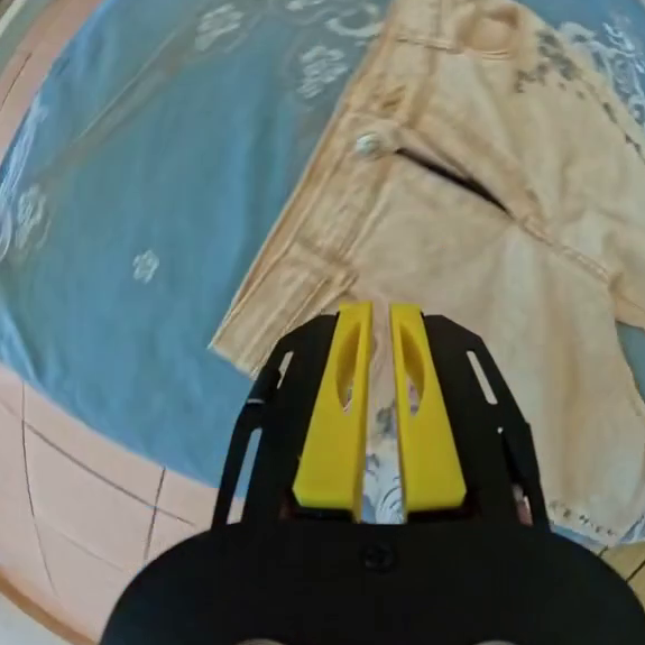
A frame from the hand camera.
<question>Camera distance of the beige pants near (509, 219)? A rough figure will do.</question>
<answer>23 cm</answer>
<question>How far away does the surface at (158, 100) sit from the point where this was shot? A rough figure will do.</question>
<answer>22 cm</answer>
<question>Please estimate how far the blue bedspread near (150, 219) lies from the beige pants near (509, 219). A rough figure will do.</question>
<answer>30 cm</answer>
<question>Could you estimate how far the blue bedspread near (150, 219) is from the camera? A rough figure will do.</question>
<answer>24 cm</answer>
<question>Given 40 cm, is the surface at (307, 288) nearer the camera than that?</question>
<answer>yes</answer>
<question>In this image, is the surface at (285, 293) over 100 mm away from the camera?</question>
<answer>yes</answer>
